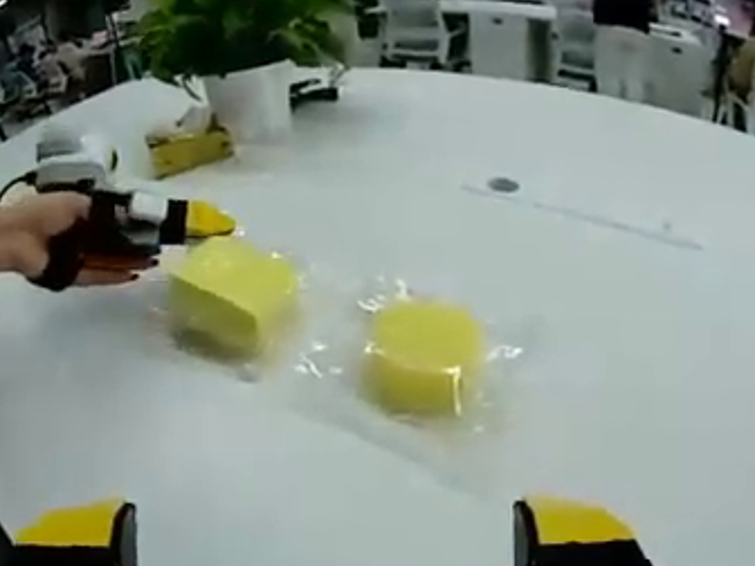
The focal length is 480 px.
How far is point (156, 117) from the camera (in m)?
1.054
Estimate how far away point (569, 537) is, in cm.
8.0
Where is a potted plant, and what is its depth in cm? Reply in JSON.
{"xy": [234, 32], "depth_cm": 62.0}
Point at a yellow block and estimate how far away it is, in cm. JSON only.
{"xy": [423, 353], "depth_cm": 29.9}
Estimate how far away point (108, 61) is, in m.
4.411
